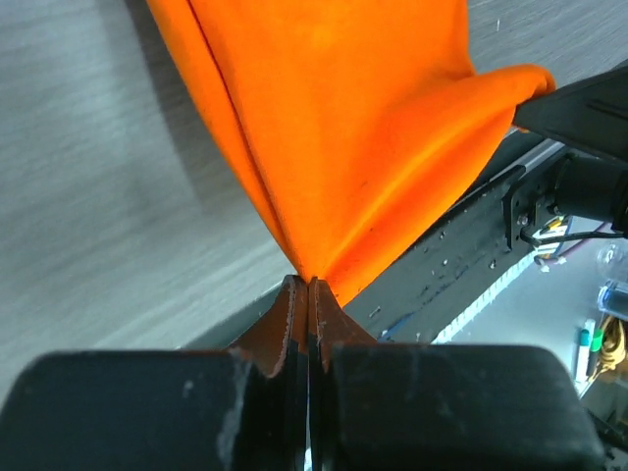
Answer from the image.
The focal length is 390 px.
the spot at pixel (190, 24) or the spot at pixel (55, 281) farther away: The spot at pixel (55, 281).
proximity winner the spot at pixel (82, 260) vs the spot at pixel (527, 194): The spot at pixel (82, 260).
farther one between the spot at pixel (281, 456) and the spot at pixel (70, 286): The spot at pixel (70, 286).
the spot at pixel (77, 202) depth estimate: 167 millimeters.
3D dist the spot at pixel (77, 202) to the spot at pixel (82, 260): 27 millimeters.
